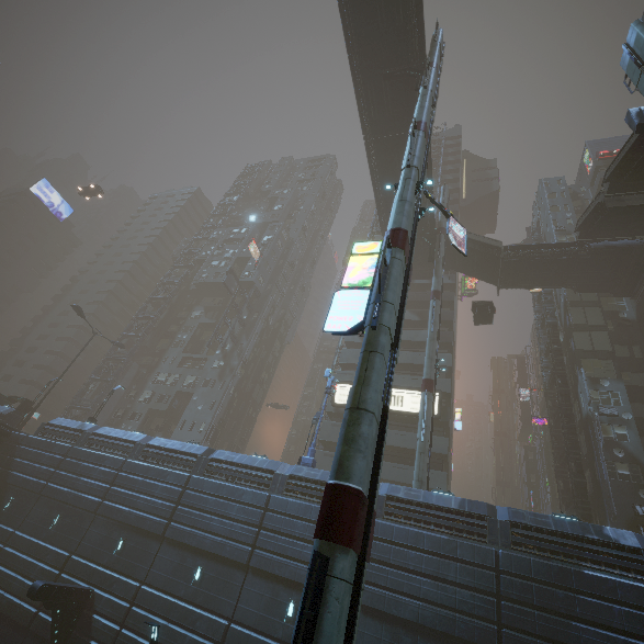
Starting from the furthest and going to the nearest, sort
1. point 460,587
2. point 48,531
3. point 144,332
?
point 144,332 → point 48,531 → point 460,587

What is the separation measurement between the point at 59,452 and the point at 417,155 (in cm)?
3281

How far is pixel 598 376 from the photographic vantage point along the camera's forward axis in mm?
30962

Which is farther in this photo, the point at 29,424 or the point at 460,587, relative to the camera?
the point at 29,424

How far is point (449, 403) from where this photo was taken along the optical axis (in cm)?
3572

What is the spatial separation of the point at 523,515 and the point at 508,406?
67316 millimetres

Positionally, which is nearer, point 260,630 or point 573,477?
point 260,630

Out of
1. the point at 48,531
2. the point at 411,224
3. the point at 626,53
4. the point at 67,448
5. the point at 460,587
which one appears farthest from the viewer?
the point at 67,448

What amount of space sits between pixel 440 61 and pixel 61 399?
247 ft

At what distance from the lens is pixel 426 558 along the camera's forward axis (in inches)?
663

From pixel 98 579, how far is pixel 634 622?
85.8 feet

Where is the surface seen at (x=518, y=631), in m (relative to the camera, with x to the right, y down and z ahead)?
(8.04, 12.69, 14.68)

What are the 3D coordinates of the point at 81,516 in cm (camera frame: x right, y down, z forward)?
(-1625, 1309, 2352)

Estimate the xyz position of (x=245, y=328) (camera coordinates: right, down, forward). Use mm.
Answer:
(-11459, 921, 51869)

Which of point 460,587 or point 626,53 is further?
point 626,53

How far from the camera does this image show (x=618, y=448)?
2705cm

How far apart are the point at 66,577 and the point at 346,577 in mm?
23683

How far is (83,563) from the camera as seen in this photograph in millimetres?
21194

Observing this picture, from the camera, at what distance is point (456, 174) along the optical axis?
189 ft

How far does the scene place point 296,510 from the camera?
19821mm

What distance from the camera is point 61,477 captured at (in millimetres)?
25765

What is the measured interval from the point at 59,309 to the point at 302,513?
74.9 meters

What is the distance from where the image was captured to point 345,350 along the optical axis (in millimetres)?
40805
